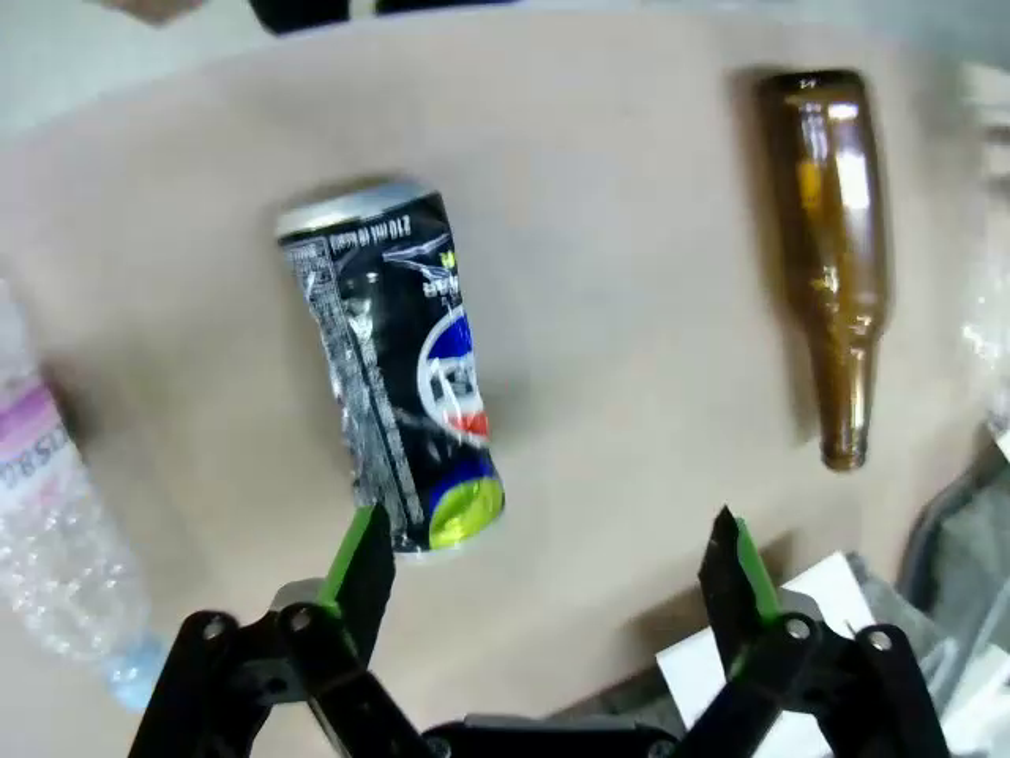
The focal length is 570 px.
the can at pixel <370, 253>, width
(Unit: meters)
0.044
What's the z-distance of the can at pixel <370, 253> from the camera in meters?
0.149
What's the range from the camera to the blue-capped plastic bottle at pixel <71, 583> in meters?
0.156
Next: overall length of the can at pixel <370, 253>. (Unit: meters)
0.112
How far is the can at pixel <370, 253> from the blue-capped plastic bottle at pixel <71, 583> in meters?
0.160
